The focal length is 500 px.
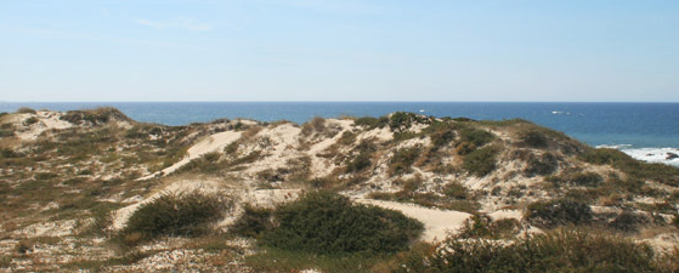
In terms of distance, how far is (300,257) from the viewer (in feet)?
45.6

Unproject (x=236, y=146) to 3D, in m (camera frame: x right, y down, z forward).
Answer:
(-7.20, 0.69, 35.00)

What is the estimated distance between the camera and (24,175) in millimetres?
31542

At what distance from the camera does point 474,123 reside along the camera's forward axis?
30290 mm

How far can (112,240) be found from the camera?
1599 cm

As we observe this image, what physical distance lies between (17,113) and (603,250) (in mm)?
55258

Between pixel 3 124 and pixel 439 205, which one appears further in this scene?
pixel 3 124

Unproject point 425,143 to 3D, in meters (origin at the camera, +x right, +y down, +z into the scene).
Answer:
(4.72, 0.41, 27.63)

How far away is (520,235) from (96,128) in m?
44.3

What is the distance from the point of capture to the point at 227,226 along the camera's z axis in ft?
54.9

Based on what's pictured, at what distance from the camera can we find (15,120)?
4764cm

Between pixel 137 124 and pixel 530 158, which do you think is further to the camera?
pixel 137 124

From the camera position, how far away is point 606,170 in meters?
22.9

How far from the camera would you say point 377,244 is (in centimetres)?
1418

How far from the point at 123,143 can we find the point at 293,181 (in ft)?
71.0

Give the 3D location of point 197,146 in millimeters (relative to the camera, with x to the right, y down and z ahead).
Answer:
(-10757, 753, 38015)

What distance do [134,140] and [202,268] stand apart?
33.2m

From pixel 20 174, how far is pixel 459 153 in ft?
89.4

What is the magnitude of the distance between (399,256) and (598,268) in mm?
4342

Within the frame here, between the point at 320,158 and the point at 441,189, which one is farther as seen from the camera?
the point at 320,158

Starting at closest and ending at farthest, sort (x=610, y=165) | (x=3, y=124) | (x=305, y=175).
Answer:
(x=610, y=165) → (x=305, y=175) → (x=3, y=124)

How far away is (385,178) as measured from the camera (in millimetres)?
25054

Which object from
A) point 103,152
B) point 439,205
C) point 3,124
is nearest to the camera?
point 439,205
